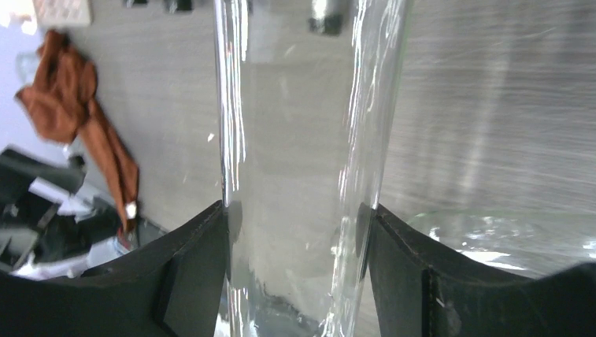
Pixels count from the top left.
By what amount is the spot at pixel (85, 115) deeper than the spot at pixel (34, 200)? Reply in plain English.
Subtracting the depth of the spot at pixel (34, 200) from that of the spot at pixel (85, 115) gives 19.0 centimetres.

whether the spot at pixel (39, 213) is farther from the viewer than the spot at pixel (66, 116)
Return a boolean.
False

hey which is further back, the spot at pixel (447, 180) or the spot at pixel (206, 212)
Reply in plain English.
Comparing the spot at pixel (447, 180) with the spot at pixel (206, 212), the object at greater depth is the spot at pixel (447, 180).

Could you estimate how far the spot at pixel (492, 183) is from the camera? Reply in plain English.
Relative to the camera, the spot at pixel (492, 183) sits at a depth of 23.4 centimetres.

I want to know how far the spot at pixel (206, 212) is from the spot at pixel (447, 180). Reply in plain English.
The estimated distance from the spot at pixel (447, 180) to the spot at pixel (206, 212) is 19.4 centimetres.

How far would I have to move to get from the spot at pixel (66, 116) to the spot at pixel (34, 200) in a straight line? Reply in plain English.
The 3D distance between the spot at pixel (66, 116) and the spot at pixel (34, 200) comes to 23.9 centimetres.

